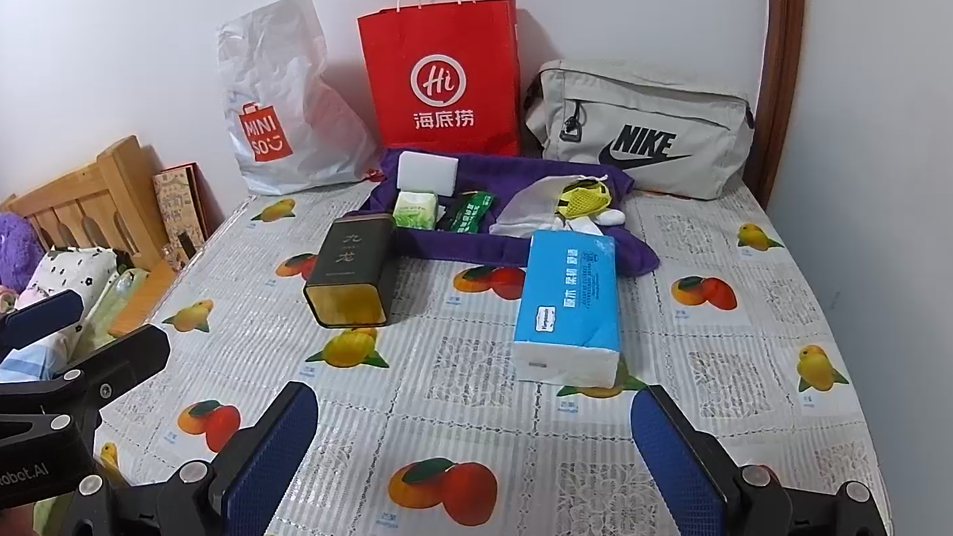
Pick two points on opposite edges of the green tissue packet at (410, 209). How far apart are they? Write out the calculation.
Real span: about 5.6 cm
Edge pixels: (394, 208), (437, 212)
Span in pixels = sqrt((437 - 394)^2 + (212 - 208)^2) = 43 px
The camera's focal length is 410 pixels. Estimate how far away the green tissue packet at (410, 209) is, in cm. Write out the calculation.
Distance = focal length * real span / span in pixels = 410 * 5.6 / 43 = 53.4 cm
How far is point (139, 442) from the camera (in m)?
0.30
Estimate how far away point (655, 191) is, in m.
0.59
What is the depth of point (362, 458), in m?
0.31
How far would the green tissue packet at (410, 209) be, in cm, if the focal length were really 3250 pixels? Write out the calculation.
Distance = focal length * real span / span in pixels = 3250 * 5.6 / 43 = 423.3 cm
